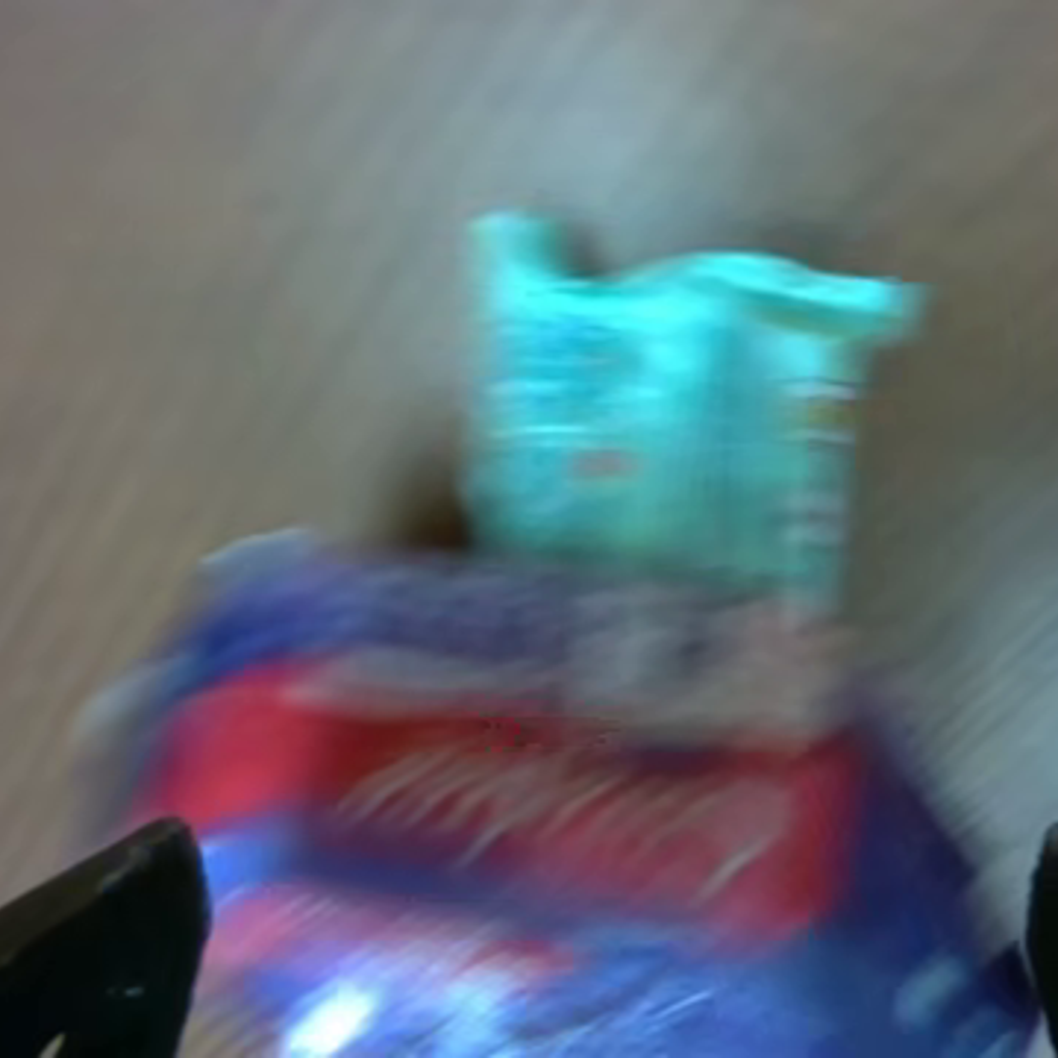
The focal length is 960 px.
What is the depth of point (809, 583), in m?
0.205
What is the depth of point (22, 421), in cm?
22.4
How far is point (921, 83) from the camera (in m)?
0.181
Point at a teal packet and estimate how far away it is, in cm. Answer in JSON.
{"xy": [674, 377], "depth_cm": 18.1}
